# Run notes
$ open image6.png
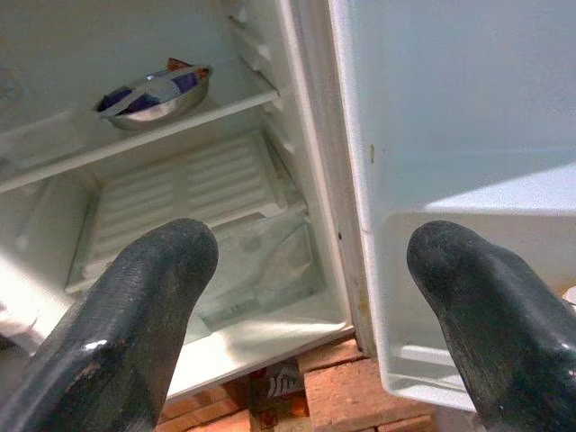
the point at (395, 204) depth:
309 mm
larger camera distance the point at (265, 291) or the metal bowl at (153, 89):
The point at (265, 291)
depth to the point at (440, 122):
305 mm
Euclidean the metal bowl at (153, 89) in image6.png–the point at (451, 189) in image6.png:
390 mm
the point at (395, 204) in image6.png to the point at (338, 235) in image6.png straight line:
167 mm
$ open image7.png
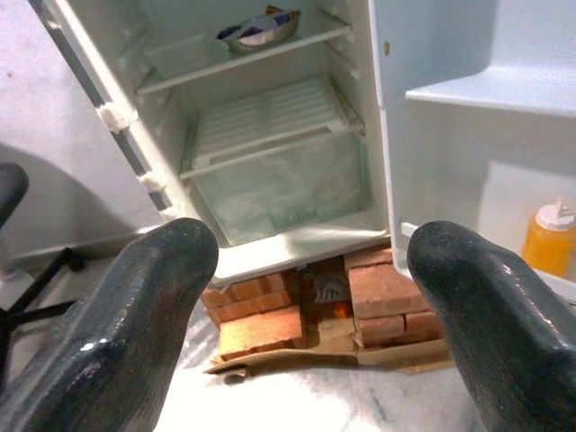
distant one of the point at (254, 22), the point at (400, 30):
The point at (254, 22)
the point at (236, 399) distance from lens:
875 mm
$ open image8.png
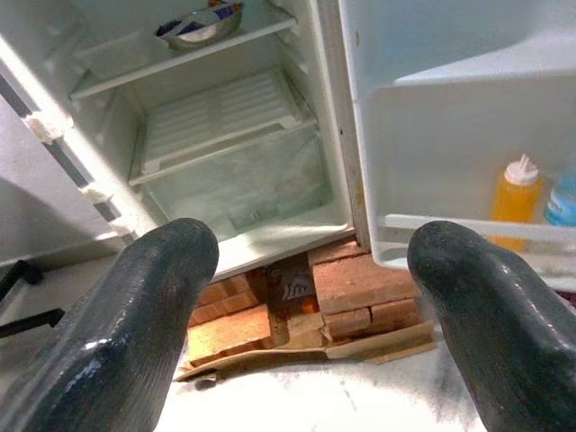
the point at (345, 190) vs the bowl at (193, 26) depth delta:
135 mm
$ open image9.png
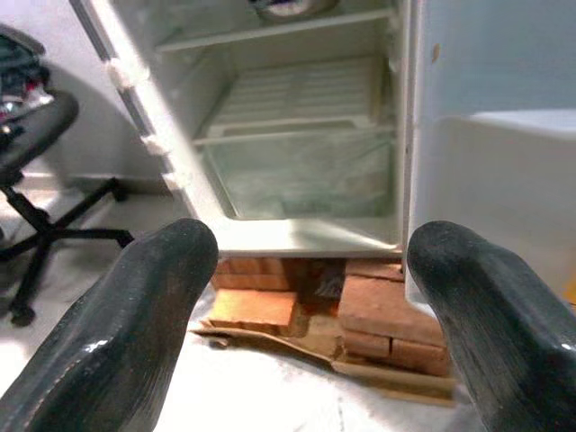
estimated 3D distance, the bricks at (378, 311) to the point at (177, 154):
486 mm
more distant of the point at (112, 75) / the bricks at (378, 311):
The bricks at (378, 311)
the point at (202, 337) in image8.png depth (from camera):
912 mm
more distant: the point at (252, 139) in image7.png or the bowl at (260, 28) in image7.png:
The point at (252, 139) in image7.png
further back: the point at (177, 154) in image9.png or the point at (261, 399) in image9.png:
The point at (261, 399) in image9.png
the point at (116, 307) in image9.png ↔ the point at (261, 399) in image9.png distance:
861 mm
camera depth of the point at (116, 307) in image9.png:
61 mm
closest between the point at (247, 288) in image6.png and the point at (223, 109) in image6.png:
The point at (223, 109) in image6.png
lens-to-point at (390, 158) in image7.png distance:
507 mm
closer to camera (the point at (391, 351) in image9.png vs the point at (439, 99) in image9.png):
The point at (439, 99) in image9.png
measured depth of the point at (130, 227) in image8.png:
673 mm
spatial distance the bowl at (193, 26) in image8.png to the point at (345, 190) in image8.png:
398 mm
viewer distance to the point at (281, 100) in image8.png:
747 mm
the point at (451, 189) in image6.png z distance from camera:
300 mm
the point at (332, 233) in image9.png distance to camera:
806 mm
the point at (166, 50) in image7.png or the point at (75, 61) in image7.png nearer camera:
The point at (75, 61) in image7.png
